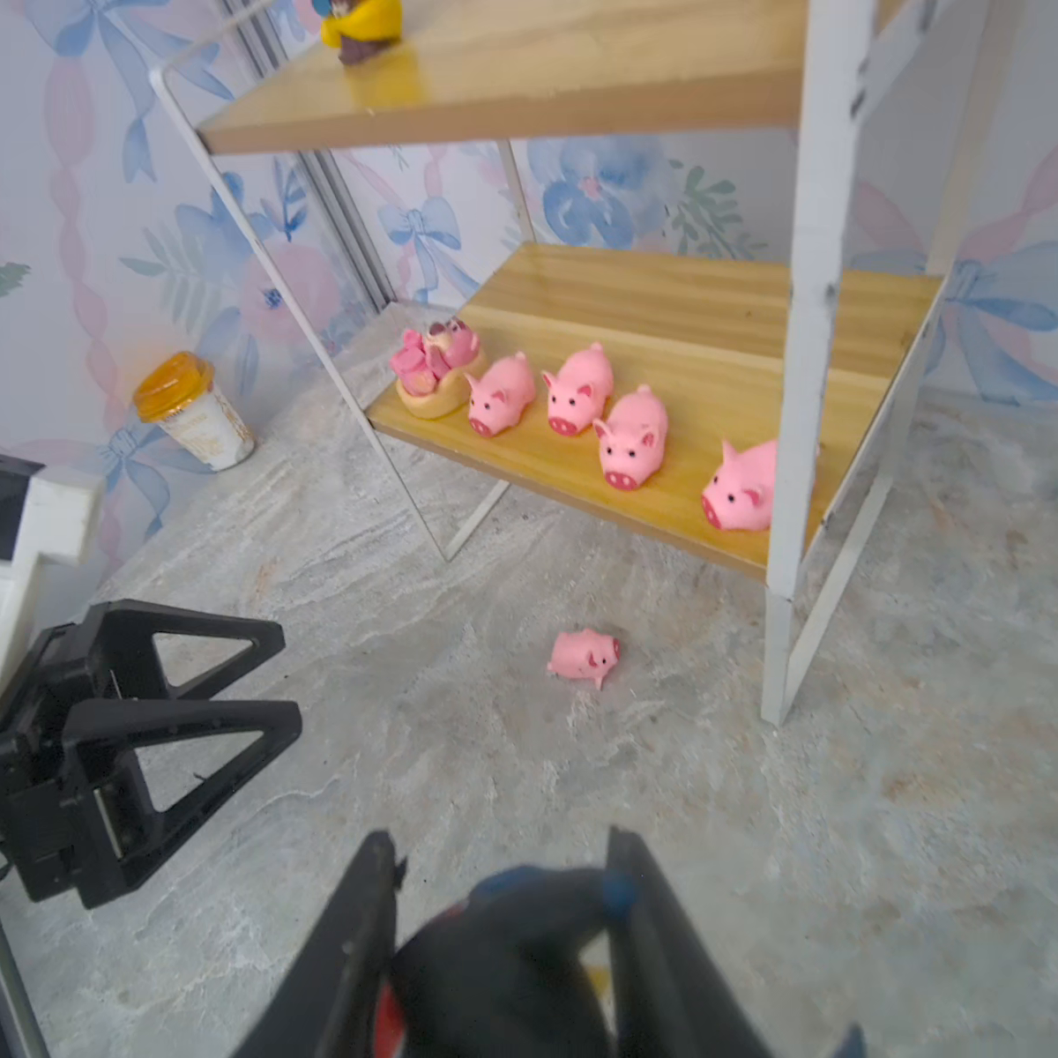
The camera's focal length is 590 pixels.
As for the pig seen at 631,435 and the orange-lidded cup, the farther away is the orange-lidded cup.
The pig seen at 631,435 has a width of four centimetres.
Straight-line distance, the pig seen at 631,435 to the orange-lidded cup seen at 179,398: fifty-six centimetres.
